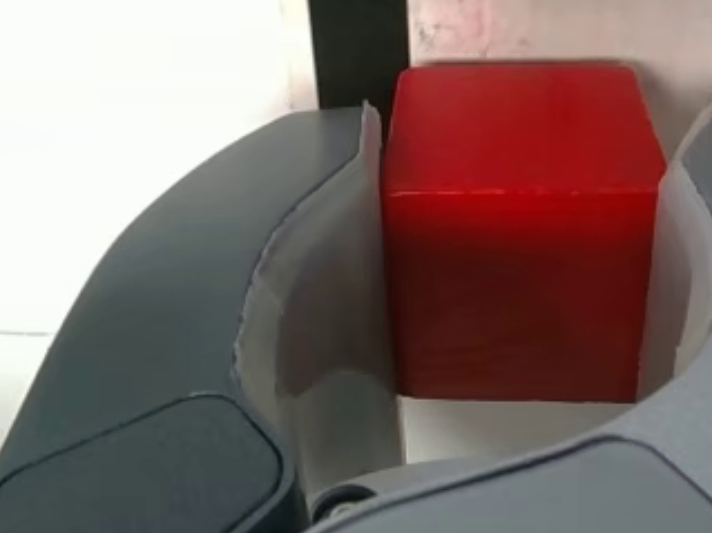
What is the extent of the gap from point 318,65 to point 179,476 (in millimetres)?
106

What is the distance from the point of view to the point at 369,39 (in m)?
0.158

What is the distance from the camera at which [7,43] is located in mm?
167

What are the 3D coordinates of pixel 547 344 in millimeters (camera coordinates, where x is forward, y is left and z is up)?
(125, -27, -11)

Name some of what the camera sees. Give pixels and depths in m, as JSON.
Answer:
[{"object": "red cube", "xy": [523, 233], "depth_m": 0.117}]

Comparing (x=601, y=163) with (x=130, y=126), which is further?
(x=130, y=126)

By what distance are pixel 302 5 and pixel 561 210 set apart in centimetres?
6.8

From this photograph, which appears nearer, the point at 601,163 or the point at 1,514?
the point at 1,514

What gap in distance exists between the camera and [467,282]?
0.121 meters

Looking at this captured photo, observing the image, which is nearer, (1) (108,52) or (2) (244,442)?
(2) (244,442)

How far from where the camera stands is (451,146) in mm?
125

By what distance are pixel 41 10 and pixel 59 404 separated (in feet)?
0.355

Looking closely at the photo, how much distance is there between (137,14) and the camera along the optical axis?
0.527 feet

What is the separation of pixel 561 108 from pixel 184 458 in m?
0.086

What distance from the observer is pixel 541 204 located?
11.4 centimetres

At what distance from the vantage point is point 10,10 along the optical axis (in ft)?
0.535

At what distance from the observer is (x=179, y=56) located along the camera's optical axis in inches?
6.47

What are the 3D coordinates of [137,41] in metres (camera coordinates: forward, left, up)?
(0.164, 0.042, 0.043)
